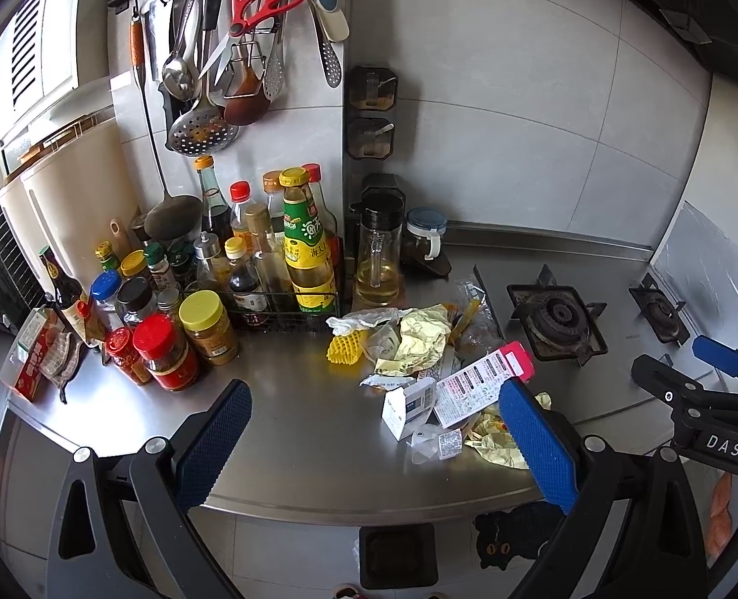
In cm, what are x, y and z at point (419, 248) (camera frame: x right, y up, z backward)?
(10.4, 10.4, -61.0)

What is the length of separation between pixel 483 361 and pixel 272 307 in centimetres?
33.4

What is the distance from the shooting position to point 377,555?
0.638 metres

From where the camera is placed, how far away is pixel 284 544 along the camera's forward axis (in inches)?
31.96

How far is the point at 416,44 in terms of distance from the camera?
1.347 feet

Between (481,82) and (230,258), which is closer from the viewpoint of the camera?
(230,258)

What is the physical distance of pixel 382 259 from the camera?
489mm

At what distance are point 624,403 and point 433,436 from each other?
0.389 metres

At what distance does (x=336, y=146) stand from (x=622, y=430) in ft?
2.286

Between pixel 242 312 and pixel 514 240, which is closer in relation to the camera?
pixel 242 312

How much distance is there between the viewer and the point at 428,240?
0.587 meters

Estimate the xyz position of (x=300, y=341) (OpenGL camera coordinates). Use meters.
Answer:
(-0.115, -0.071, -0.501)

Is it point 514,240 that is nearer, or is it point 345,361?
point 345,361

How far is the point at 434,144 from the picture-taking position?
56.3cm

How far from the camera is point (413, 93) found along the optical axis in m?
0.485

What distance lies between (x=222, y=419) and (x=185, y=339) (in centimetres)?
38.4

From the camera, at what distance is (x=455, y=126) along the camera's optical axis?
53.1 cm

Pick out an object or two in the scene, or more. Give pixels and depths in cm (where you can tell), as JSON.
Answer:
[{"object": "steel counter", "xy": [288, 422], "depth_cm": 39.7}, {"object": "small white box", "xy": [409, 410], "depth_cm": 32.8}, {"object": "glass oil jug", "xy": [377, 254]}, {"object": "wire rack", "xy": [268, 317]}]
